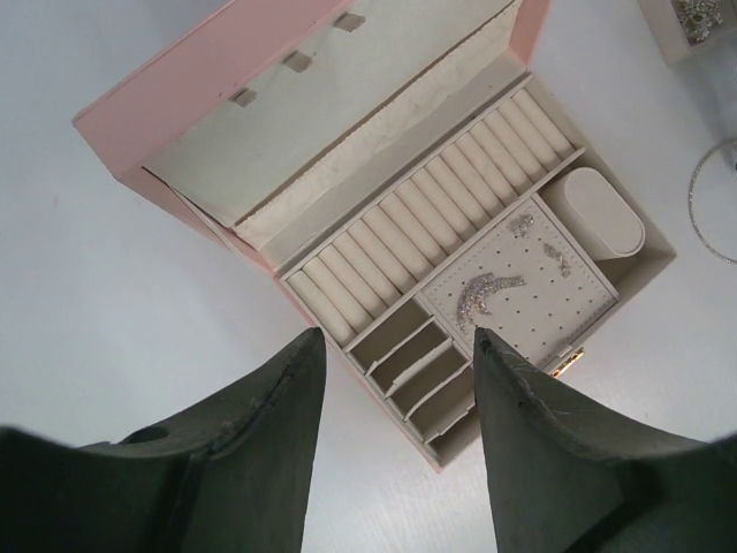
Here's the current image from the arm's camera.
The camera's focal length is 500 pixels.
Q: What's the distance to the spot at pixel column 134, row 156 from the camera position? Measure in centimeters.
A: 16.5cm
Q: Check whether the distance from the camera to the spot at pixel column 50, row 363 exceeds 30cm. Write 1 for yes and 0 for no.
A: 1
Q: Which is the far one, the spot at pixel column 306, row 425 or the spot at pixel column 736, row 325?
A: the spot at pixel column 736, row 325
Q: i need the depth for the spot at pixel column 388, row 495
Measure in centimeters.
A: 40.3cm
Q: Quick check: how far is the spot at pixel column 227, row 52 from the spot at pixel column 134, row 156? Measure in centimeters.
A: 4.6cm
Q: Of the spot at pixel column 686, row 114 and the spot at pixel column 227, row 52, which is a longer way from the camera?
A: the spot at pixel column 686, row 114
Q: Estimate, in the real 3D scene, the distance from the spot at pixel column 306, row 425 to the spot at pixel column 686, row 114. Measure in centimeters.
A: 46.3cm
